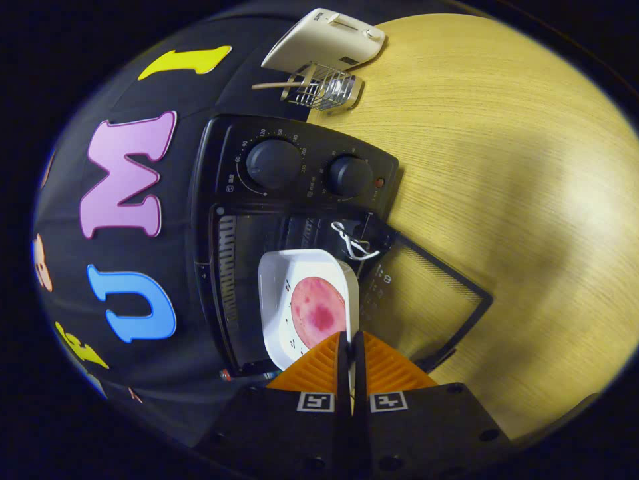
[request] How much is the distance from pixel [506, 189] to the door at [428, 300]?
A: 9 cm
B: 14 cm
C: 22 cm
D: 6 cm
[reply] B
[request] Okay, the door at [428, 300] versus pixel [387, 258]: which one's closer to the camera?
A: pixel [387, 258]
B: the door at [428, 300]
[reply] B
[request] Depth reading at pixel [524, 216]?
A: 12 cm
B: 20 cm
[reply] A
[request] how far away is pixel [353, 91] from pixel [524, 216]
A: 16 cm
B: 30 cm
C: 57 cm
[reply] B
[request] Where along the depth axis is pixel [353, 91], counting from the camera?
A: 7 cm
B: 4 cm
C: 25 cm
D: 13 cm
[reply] C
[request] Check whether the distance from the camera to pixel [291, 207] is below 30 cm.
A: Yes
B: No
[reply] A
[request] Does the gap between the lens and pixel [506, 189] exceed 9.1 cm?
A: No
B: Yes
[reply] B
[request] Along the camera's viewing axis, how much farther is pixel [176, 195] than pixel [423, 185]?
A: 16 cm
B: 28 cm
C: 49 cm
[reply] B
